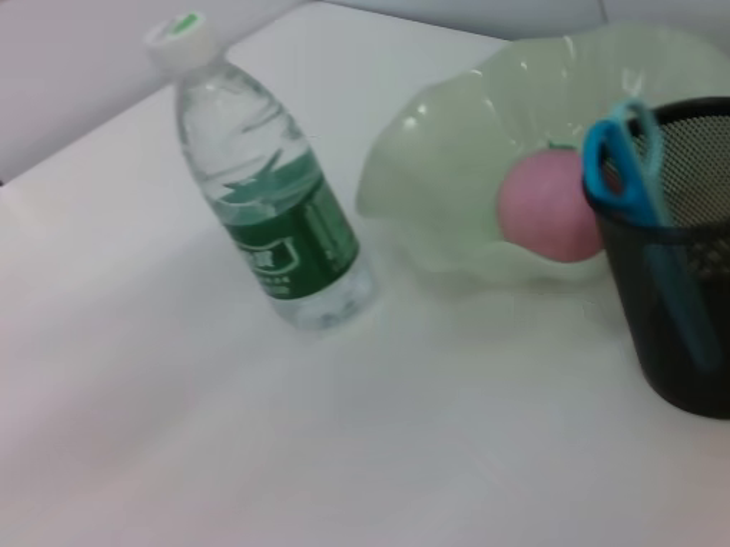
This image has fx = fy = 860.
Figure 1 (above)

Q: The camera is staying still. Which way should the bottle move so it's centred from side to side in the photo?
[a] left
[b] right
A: [b] right
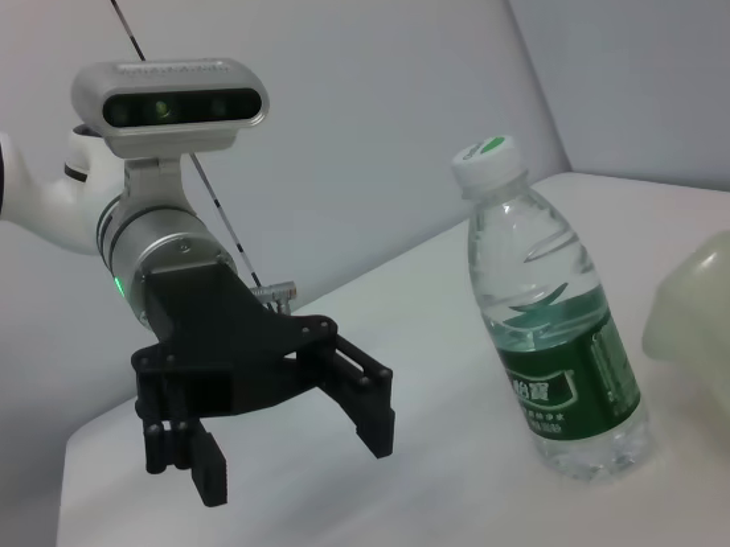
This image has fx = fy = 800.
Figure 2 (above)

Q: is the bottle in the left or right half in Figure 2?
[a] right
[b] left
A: [a] right
